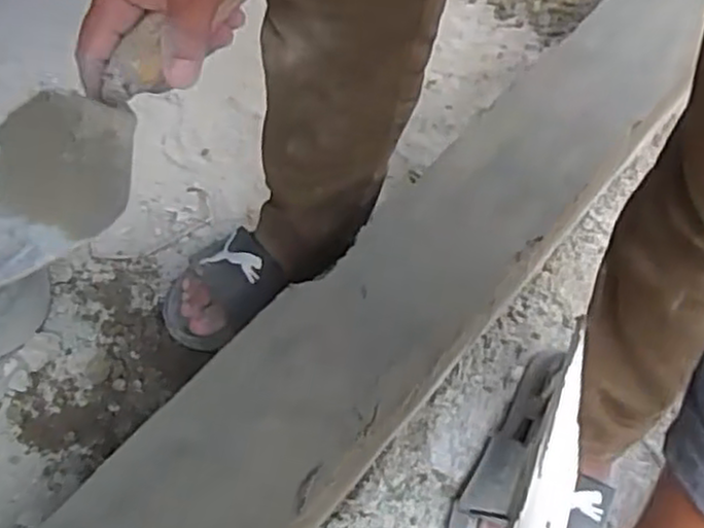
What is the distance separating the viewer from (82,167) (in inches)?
14.91

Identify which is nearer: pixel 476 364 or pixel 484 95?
pixel 476 364

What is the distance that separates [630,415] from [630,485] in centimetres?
16.1

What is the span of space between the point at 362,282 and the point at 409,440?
216mm

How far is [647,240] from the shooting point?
1.917 ft

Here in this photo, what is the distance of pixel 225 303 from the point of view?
860 millimetres

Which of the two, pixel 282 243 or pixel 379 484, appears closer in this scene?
pixel 379 484

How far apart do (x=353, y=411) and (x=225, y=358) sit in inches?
4.47

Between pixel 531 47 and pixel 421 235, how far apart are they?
2.231 feet

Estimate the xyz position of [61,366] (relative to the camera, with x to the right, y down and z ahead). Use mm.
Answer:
(-341, 121, 828)

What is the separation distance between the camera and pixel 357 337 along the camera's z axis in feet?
2.074

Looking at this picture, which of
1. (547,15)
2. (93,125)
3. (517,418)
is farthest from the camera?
(547,15)

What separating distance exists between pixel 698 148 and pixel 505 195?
0.264m

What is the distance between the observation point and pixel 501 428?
0.818 metres

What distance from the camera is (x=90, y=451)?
77.4cm

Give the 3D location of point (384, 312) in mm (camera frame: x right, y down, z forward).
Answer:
(25, 42, 652)

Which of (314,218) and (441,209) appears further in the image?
(314,218)

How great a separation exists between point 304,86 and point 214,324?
11.89 inches

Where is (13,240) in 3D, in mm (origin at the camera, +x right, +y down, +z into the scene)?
(-176, -12, 366)

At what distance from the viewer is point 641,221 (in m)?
0.595

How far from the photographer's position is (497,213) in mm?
735

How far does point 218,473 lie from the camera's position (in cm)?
54.6

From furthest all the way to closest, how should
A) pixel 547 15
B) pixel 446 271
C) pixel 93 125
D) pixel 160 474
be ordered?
1. pixel 547 15
2. pixel 446 271
3. pixel 160 474
4. pixel 93 125
